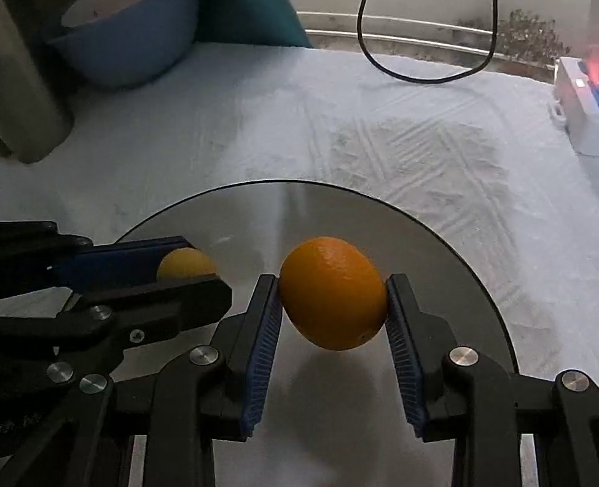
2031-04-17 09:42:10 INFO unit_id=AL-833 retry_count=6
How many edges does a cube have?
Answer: Twelve edges
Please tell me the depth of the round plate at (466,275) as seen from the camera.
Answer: 11.8cm.
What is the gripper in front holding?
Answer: An orange, round fruit-like object
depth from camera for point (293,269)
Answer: 11.8cm.
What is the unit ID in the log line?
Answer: The unit ID is AL-833.
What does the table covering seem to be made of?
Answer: It seems to be made of white, wrinkled fabric.
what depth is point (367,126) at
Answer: 21.4cm.
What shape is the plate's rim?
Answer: Round
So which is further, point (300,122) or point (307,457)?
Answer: Point (300,122).
